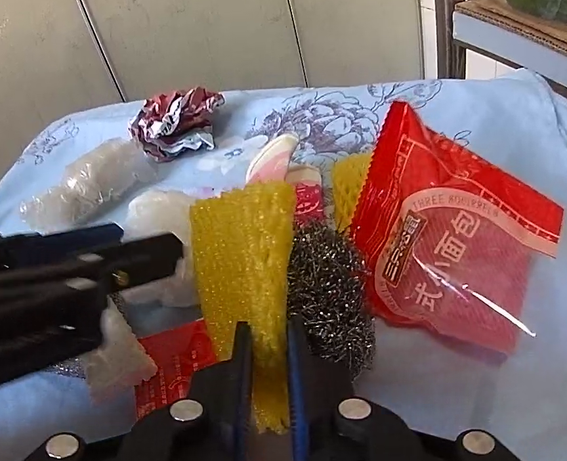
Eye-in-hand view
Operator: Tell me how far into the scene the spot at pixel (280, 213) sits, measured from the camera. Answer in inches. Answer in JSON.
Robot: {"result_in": 4.7}
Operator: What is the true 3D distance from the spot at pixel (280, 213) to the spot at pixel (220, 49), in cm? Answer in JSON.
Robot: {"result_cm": 75.3}
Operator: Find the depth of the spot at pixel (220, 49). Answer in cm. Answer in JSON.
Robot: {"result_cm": 76.6}
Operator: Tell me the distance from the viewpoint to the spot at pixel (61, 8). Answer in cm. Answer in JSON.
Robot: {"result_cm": 56.7}
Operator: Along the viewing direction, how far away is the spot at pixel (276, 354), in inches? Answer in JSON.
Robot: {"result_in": 4.5}
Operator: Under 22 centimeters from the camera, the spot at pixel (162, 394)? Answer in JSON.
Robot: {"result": true}
